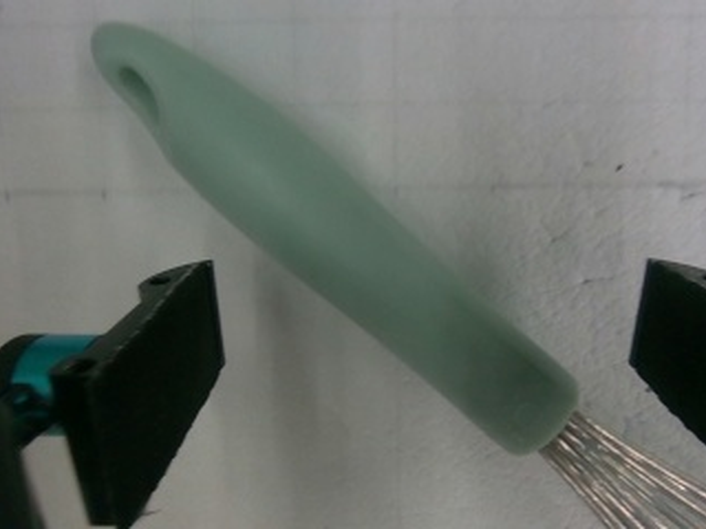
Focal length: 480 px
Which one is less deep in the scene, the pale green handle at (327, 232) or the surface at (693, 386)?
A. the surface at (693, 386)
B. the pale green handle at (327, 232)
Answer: A. the surface at (693, 386)
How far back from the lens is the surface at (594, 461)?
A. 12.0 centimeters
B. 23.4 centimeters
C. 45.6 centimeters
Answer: A. 12.0 centimeters
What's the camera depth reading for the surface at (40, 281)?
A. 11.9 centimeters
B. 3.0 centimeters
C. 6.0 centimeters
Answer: A. 11.9 centimeters
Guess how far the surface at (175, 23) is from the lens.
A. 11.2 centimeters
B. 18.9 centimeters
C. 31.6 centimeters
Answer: A. 11.2 centimeters
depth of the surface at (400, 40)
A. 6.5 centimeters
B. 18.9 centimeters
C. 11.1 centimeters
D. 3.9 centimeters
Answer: C. 11.1 centimeters
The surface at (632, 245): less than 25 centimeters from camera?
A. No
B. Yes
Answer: B. Yes
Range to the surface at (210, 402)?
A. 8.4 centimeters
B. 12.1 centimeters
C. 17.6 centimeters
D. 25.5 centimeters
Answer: B. 12.1 centimeters
